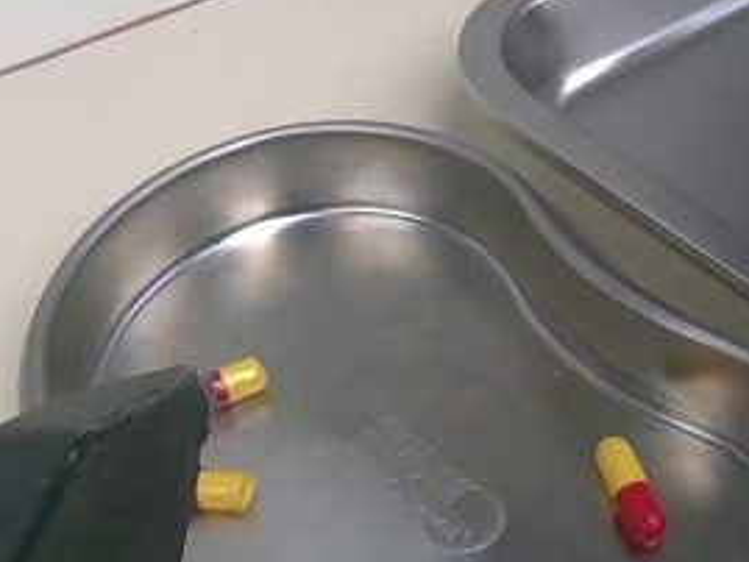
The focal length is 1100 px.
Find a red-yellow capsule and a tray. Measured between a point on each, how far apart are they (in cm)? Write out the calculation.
Red-yellow capsule: pixel (619, 468), depth ≈ 20.4 cm
Tray: pixel (452, 354), depth ≈ 23.1 cm
Difference across the image ≈ 3.8 cm
Depth difference = 23.1 - 20.4 = 2.7 cm
Distance = √(difference across the image² + depth difference²) = √(3.8² + 2.7²) = 4.7 cm
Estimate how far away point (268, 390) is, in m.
0.225
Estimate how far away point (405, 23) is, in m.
0.329
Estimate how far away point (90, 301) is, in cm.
22.4
